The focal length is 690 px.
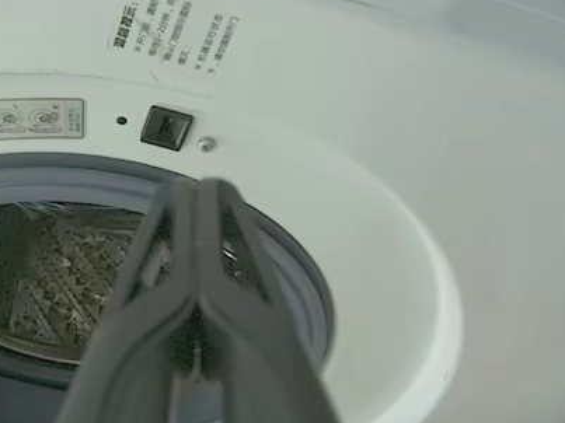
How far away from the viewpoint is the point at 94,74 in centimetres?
29.2

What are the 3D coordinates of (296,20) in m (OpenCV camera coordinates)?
(0.006, -0.080, 0.285)

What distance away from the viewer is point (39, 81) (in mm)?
312

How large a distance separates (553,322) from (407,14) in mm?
249

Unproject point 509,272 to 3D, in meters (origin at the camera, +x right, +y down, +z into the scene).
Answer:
(0.127, 0.033, 0.416)

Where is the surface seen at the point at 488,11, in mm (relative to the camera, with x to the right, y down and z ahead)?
(96, -95, 335)

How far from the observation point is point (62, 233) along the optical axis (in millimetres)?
786

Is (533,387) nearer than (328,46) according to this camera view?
No

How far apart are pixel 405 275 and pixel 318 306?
0.058m

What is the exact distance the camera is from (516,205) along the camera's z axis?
1.239 feet

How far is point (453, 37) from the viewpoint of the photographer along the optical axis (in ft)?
0.999

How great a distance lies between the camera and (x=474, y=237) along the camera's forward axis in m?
0.392

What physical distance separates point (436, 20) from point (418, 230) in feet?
0.416

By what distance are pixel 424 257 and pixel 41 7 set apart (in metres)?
0.262

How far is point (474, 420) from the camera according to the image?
1.775ft

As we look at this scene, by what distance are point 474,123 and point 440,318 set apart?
172 mm

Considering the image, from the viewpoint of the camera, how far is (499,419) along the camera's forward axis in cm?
54.1

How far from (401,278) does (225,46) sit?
214 millimetres

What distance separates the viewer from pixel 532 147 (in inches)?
13.82
